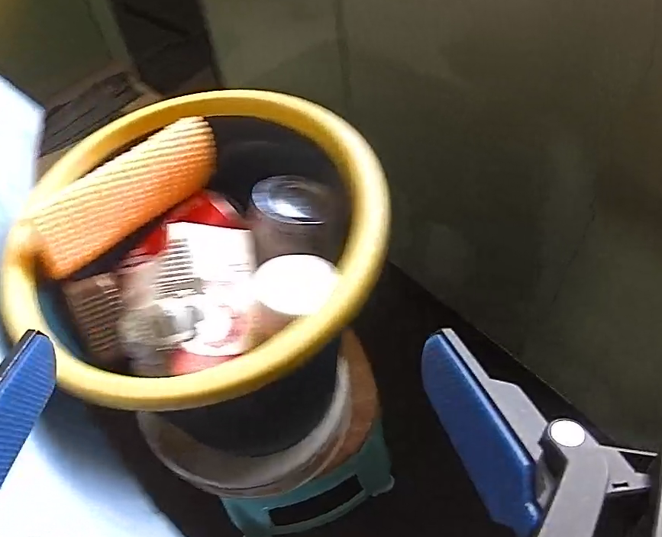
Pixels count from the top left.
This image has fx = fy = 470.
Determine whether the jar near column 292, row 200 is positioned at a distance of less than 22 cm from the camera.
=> No.
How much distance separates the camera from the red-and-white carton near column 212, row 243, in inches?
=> 11.5 in.
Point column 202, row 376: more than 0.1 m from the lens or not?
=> Yes.
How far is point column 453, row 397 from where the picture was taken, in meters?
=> 0.102 m.
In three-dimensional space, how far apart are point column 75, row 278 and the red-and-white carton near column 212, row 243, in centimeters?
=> 9.3 cm.
